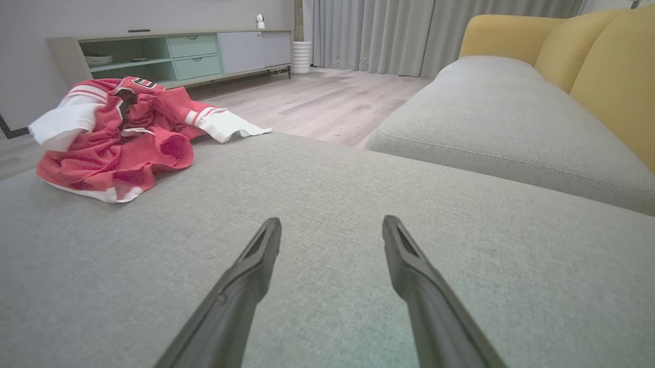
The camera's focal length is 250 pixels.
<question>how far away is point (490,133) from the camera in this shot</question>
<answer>20.0 inches</answer>
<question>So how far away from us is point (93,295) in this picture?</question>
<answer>6.7 inches</answer>
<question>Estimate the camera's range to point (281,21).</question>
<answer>123.0 inches</answer>
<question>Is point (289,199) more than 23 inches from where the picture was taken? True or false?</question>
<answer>False</answer>
